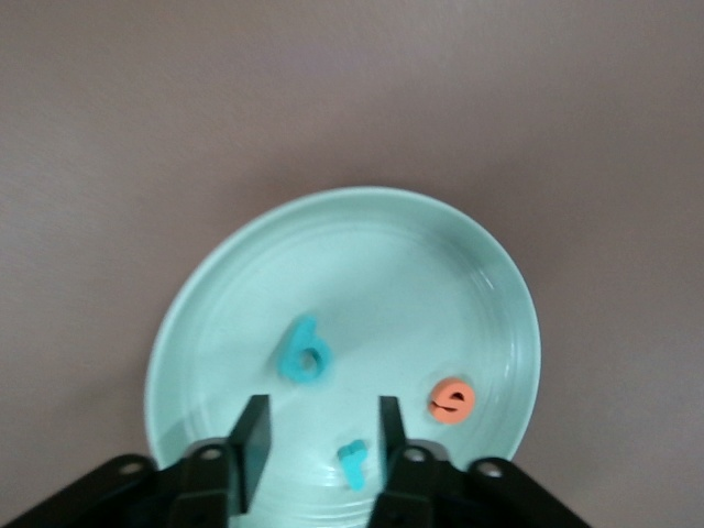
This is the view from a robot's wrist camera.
Query: is the gripper right of the green plate seen at x=363, y=265
Return a boolean.
Result: false
Query: How much further along its pointing direction must the tool tip go to reach the level of the green plate seen at x=363, y=265?
Result: It's 6.2 centimetres.
